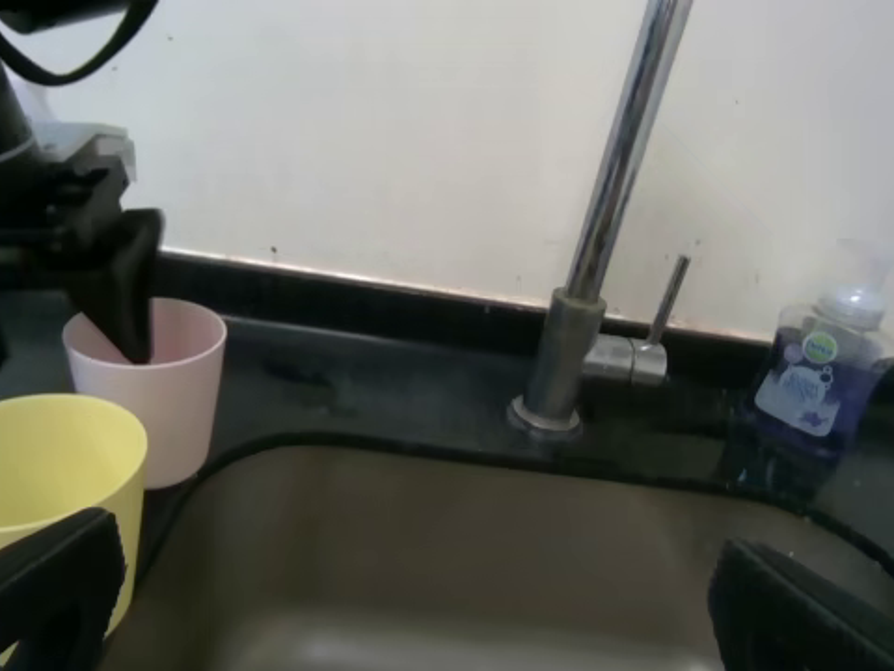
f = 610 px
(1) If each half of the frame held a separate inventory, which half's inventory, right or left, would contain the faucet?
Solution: right
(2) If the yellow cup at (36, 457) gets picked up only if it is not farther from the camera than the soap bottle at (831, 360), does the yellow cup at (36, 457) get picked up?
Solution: yes
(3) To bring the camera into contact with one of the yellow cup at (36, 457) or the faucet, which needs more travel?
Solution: the faucet
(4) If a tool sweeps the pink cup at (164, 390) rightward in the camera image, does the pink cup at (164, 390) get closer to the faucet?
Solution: yes
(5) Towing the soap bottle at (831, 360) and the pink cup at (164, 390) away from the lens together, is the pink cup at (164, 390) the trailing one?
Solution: yes
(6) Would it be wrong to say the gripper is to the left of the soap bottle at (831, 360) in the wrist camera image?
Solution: no
